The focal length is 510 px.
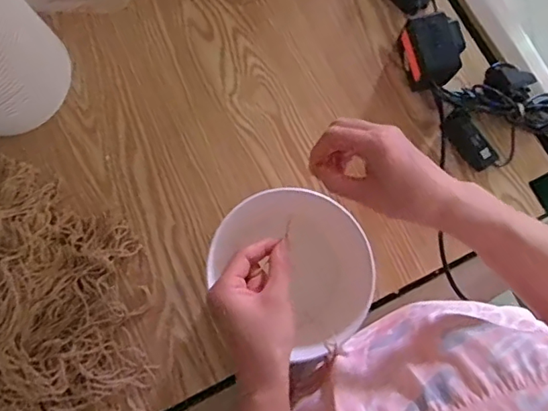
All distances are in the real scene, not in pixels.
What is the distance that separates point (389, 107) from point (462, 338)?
0.35 meters

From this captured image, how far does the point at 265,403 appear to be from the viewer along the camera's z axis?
16.08 inches

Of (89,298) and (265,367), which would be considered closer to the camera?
(265,367)

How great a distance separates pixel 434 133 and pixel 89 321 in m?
0.48

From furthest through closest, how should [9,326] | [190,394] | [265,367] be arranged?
[190,394]
[9,326]
[265,367]

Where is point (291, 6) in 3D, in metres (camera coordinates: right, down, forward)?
(0.023, -0.276, 0.679)

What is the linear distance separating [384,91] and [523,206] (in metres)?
0.22

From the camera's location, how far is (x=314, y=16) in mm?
678

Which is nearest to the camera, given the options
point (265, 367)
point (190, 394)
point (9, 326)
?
point (265, 367)

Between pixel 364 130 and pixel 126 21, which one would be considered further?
pixel 126 21

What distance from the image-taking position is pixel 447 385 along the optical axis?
364 mm

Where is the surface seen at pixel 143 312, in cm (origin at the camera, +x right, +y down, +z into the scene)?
(-15.9, 12.4, 62.8)

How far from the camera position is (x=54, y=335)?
595 millimetres

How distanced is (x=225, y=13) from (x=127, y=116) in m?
0.19

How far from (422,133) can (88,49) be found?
45.3 cm

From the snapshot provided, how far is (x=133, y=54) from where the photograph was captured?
660 millimetres

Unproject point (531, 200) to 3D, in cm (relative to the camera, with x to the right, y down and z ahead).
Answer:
(31.5, -1.2, 65.8)

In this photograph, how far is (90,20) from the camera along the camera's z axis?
0.66 meters

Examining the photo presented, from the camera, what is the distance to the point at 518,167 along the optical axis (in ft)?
2.15

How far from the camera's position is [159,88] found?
0.66 meters

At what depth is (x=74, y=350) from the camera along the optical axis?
23.74 inches

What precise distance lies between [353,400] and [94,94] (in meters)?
0.48

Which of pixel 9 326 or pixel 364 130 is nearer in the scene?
pixel 364 130
